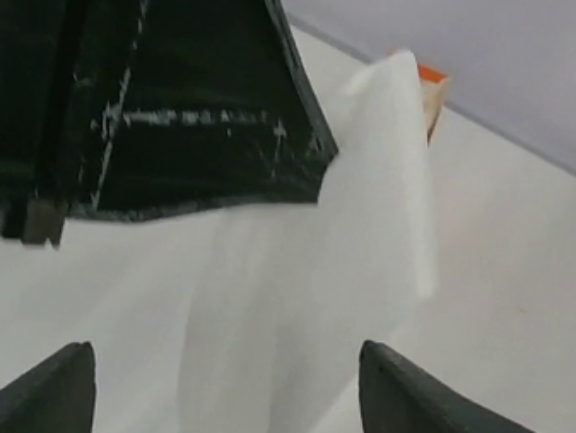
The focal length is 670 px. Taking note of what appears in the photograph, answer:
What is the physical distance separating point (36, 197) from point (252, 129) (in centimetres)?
5.6

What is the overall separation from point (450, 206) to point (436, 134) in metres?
0.10

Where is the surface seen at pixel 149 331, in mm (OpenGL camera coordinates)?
(-108, -89, -510)

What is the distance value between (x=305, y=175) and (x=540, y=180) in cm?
54.0

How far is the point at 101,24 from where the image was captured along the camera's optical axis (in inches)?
4.49

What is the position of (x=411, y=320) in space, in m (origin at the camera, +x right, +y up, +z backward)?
(0.098, -0.085, -0.543)

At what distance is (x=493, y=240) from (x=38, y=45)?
549mm

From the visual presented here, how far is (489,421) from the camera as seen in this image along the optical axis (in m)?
0.10

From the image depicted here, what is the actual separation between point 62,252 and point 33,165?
1.502 ft

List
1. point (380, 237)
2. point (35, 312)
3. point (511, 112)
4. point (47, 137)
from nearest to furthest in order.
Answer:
point (47, 137) → point (380, 237) → point (35, 312) → point (511, 112)

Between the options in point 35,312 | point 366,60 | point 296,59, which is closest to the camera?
point 296,59

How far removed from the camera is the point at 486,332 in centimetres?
54.2

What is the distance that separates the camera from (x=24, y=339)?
491mm

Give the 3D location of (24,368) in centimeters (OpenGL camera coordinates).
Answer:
(-19.6, -11.3, -47.6)

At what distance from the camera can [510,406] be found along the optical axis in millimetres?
501

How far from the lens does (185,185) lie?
6.05 inches

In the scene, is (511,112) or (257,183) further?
(511,112)

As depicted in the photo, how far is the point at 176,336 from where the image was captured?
0.51m

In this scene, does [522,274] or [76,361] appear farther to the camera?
[522,274]

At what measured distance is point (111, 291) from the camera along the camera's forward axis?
529 mm

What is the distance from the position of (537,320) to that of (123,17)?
1.673 feet

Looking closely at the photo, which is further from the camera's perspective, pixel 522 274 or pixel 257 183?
pixel 522 274

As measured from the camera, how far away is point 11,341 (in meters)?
0.49
